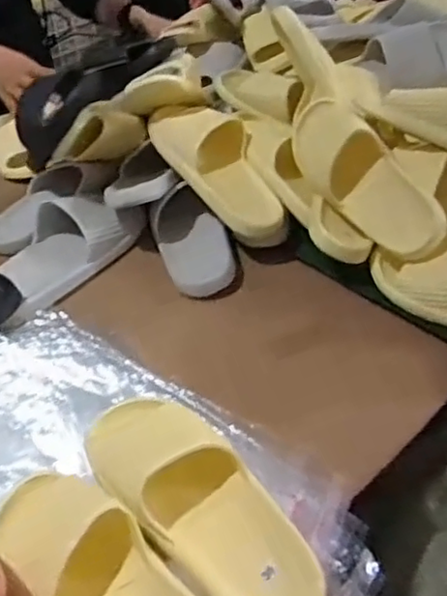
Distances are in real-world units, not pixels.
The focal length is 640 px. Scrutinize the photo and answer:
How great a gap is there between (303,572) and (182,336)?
0.346 m

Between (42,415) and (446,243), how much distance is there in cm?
49.1

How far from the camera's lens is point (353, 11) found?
1.358m

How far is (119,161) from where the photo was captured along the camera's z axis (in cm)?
96.2

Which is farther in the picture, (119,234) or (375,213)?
(119,234)

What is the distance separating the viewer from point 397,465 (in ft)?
2.382

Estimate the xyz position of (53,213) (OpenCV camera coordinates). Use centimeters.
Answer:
(-23.5, -12.0, 87.8)

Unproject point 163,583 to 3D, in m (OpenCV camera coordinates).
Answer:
(-0.045, 0.208, 0.507)

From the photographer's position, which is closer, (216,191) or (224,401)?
(224,401)

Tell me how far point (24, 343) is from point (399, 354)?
1.377 ft

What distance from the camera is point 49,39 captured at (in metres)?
1.615

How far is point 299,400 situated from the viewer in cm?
75.9

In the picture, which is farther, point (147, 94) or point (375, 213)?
point (147, 94)

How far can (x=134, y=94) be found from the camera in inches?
35.96

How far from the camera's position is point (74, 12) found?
5.155 feet

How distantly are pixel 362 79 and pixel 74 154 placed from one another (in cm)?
43.6

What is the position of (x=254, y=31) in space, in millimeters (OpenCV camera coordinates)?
(57, -490, 1111)

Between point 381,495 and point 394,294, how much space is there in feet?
0.757

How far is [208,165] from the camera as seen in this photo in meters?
0.871

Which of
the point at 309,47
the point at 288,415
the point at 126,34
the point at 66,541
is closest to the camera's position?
the point at 66,541

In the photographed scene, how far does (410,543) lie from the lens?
719 millimetres

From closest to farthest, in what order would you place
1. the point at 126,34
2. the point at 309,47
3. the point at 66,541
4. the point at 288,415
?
the point at 66,541, the point at 288,415, the point at 309,47, the point at 126,34

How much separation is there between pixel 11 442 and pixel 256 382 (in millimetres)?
281
